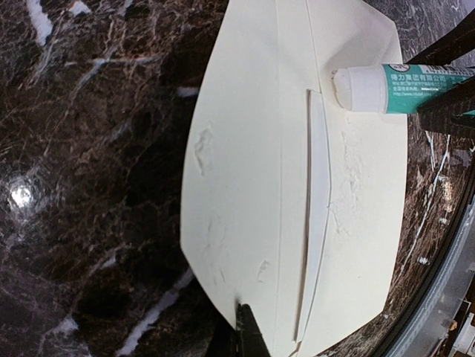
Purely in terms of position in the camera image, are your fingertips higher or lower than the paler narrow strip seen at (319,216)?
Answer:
Lower
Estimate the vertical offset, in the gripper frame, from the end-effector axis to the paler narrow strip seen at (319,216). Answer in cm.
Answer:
2.7 centimeters up
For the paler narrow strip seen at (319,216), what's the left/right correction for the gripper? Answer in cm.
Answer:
3.8 centimeters to the right
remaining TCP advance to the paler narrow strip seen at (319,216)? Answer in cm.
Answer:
About 3.2 centimeters
